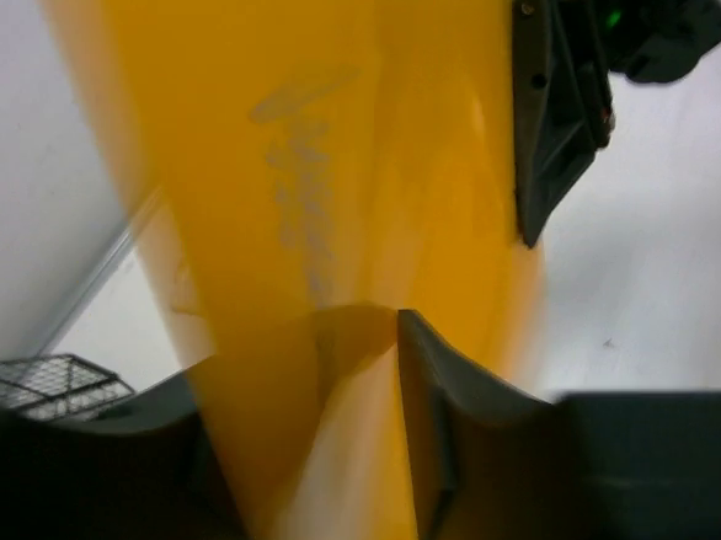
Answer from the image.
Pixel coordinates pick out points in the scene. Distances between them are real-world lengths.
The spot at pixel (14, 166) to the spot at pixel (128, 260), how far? 6.6 in
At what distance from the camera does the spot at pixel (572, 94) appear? 9.8 in
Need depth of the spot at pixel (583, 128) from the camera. 10.3 in
